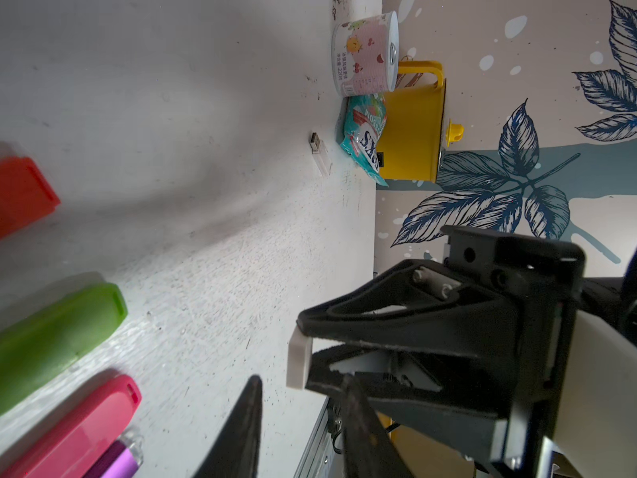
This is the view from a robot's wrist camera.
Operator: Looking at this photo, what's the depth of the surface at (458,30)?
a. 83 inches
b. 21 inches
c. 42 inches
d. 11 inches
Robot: b
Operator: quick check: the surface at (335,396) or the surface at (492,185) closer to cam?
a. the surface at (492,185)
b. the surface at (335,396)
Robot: b
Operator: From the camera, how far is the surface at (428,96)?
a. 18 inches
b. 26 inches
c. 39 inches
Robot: a
